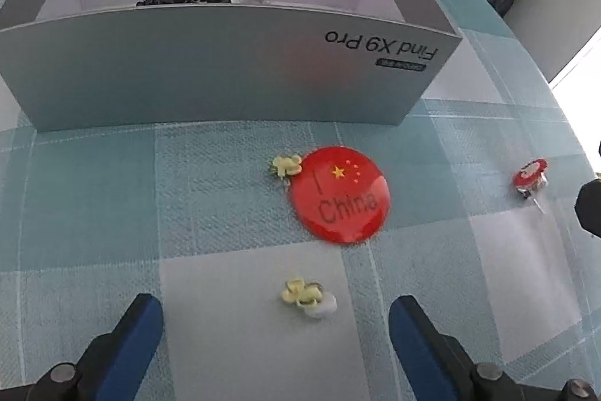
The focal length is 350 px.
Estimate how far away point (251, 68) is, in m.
0.122
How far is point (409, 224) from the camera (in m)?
0.146
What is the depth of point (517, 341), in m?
0.131
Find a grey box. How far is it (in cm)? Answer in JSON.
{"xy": [352, 37], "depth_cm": 11.0}
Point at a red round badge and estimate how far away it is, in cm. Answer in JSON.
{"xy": [339, 195], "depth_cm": 13.9}
